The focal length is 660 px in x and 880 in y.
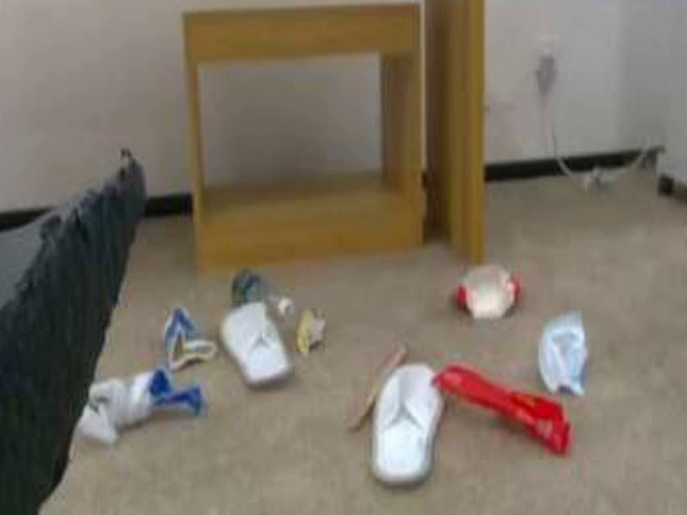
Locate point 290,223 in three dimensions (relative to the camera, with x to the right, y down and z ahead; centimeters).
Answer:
(-13.6, -6.8, 164.3)

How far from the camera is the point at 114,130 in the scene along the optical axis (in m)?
1.966

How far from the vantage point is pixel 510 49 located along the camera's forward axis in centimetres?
215.7

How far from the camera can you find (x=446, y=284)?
1.491m

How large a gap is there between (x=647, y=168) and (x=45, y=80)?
2025mm

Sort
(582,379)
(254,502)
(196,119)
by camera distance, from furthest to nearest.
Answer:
1. (196,119)
2. (582,379)
3. (254,502)

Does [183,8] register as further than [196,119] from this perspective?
Yes

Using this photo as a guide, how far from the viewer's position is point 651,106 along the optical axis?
2.292 meters

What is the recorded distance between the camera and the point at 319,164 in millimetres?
2103

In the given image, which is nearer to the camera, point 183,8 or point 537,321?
point 537,321

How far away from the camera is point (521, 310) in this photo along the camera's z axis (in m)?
1.371

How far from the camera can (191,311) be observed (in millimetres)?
1434

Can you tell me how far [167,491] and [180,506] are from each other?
0.039 metres

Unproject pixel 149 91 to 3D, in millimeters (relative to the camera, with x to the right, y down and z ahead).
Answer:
(-594, -385, 1966)

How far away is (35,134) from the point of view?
1.927 m

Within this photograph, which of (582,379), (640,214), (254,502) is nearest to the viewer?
(254,502)

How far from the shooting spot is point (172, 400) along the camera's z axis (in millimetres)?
1071

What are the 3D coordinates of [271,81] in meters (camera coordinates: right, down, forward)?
(-0.231, -0.421, 2.031)

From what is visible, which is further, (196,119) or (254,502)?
(196,119)

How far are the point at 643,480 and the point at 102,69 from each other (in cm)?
166.8

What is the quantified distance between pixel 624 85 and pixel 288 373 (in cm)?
165.8

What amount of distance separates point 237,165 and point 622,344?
1.250 m

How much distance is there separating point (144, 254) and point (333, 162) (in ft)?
2.163
